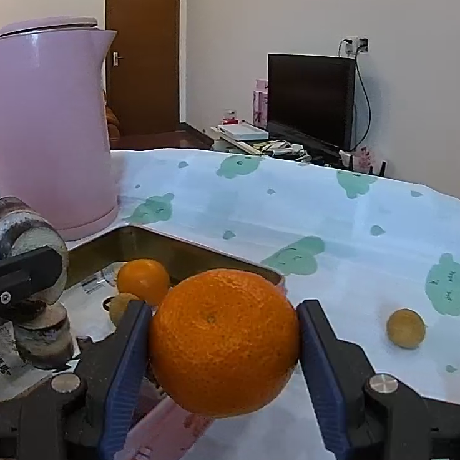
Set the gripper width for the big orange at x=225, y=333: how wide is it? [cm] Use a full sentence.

Side to side, the width of the big orange at x=225, y=333 is about 4.3 cm.

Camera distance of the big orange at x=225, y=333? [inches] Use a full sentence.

The distance from the camera to the big orange at x=225, y=333 is 3.9 in.

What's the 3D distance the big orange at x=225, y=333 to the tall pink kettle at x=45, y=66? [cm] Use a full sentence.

Measured point to point, the big orange at x=225, y=333 and the tall pink kettle at x=45, y=66 are 32.4 cm apart.

